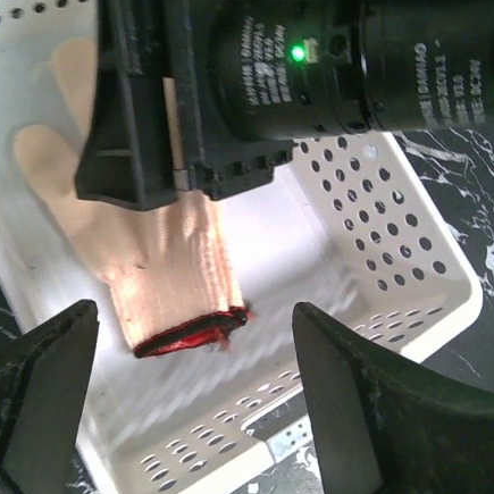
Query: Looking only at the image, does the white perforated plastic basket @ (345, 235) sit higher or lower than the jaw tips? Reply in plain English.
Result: The white perforated plastic basket @ (345, 235) is higher in the image.
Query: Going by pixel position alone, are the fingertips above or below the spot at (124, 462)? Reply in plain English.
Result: In the photo, the fingertips are above the spot at (124, 462).
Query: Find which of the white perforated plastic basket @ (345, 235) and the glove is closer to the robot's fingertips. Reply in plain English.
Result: That would be the glove.
